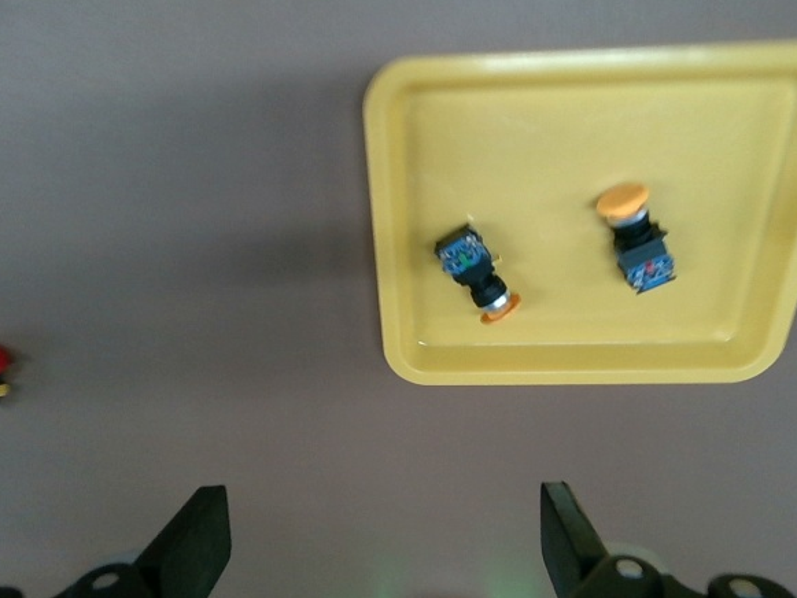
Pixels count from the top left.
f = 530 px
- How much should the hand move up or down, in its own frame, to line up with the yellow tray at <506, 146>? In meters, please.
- Up by 0.147 meters.
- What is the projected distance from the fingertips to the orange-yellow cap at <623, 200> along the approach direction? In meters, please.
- 0.235 meters.
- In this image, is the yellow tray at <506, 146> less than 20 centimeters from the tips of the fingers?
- No.
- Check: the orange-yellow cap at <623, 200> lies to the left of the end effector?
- No.
